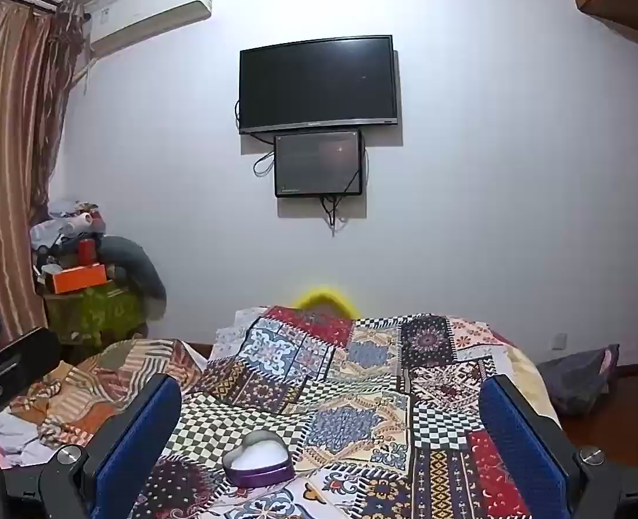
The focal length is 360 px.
pixel <220, 375> z distance from camera = 0.77 m
straight-line distance pixel <346, 121> to pixel <444, 156> = 0.46 m
camera range to pixel <602, 333> = 1.47 m
3D distance between pixel <220, 375> and pixel <321, 228> = 1.02 m
pixel <346, 121> camera distance = 1.51 m
measured depth of pixel <391, 137> = 1.55 m
